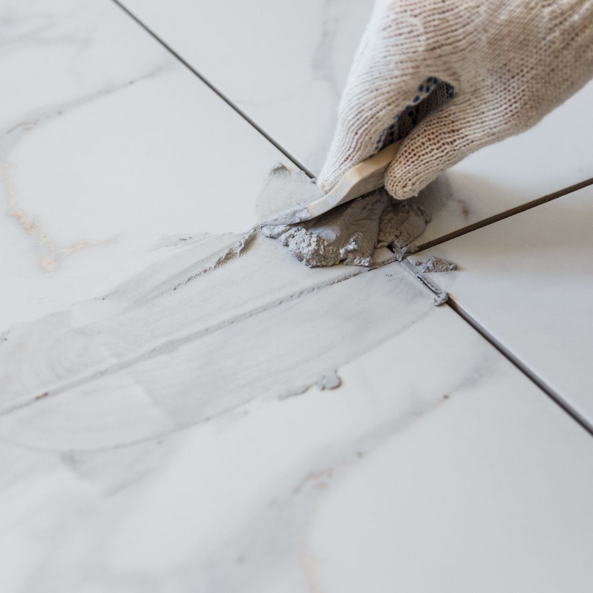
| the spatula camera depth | 18.5 in |
